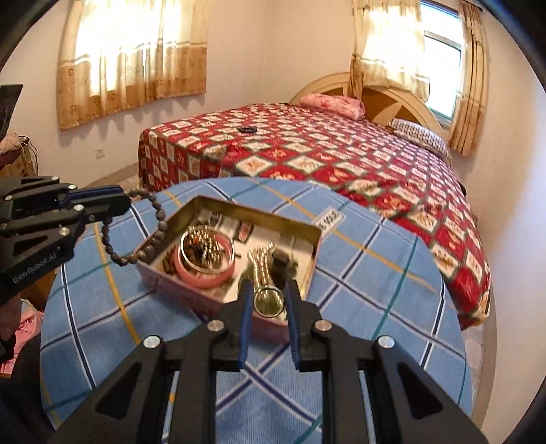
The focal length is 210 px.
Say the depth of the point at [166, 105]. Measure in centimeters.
It's about 160.1 centimeters away.

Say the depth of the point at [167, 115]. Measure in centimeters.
It's about 167.2 centimeters away.

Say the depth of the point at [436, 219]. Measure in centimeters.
It's about 39.6 centimeters away.

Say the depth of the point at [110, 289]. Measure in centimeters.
It's about 20.8 centimeters away.

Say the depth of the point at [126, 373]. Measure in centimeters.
It's about 4.5 centimeters away.

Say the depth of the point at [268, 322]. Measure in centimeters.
It's about 16.9 centimeters away.

